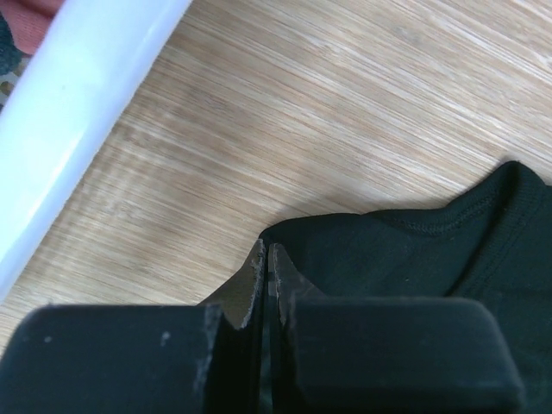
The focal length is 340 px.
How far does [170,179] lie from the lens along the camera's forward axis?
15.6cm

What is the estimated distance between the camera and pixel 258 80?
0.489 ft

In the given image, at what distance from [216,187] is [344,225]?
6.3cm

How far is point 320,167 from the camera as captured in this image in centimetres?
15.9

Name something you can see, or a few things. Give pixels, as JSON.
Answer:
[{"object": "white basket", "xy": [78, 112]}]

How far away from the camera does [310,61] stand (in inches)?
5.85

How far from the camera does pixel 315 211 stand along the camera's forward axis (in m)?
0.164

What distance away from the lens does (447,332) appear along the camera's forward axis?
3.3 centimetres

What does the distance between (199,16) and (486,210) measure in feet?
0.530

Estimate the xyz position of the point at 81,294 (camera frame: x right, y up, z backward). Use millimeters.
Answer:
(-96, -42, -165)

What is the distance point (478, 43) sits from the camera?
0.496 feet

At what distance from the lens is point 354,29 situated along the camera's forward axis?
14.7 centimetres

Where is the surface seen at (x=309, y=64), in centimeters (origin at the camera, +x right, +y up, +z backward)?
(1.4, 6.4, -14.9)

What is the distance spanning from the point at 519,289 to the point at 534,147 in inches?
2.94

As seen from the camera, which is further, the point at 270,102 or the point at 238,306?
the point at 270,102

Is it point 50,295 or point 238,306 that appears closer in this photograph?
point 238,306

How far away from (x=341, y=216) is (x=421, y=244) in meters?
0.043
